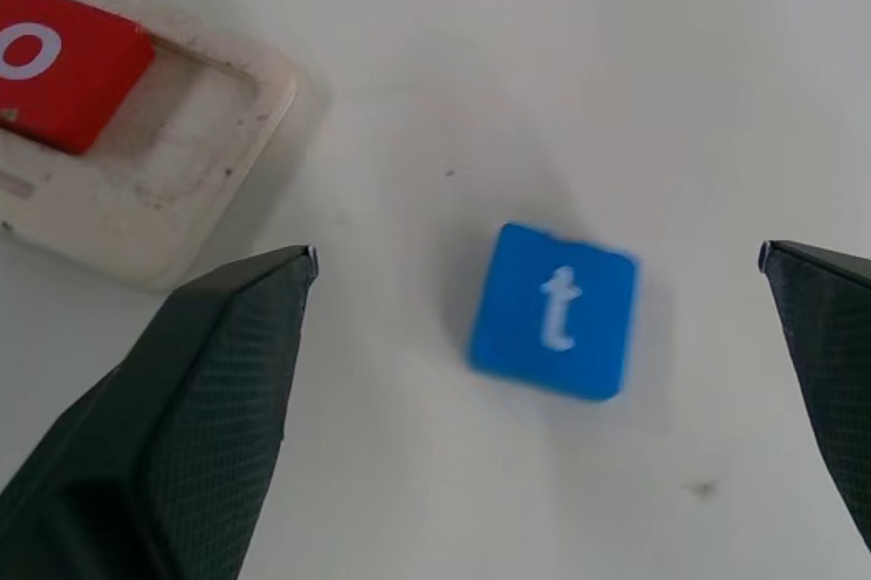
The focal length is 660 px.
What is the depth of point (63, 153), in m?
0.134
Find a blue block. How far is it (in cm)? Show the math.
Position in the image: (557, 297)
Opposite edges: (484, 293), (628, 332)
Size in pixels = √((628 - 484)² + (332 - 293)²) = 149 px
True size ≈ 3.0 cm
Distance from the camera = focal length · true size / size in pixels = 660 · 3.0 / 149 = 13.3 cm
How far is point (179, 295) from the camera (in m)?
0.074
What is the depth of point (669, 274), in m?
0.145
